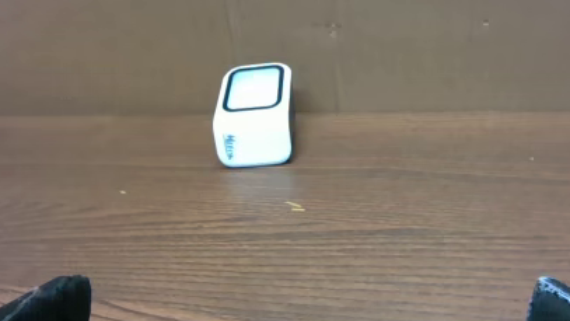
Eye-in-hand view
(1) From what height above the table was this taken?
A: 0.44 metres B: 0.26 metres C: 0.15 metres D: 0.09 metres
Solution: B
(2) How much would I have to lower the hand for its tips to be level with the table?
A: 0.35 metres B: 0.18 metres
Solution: B
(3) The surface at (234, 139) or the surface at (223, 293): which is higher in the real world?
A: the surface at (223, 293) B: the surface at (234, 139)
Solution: B
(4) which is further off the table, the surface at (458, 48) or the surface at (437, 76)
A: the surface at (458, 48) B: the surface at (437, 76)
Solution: A
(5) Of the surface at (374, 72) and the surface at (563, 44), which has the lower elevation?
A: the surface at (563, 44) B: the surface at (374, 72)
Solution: B
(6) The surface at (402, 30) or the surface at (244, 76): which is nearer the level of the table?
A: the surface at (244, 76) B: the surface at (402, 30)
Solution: A
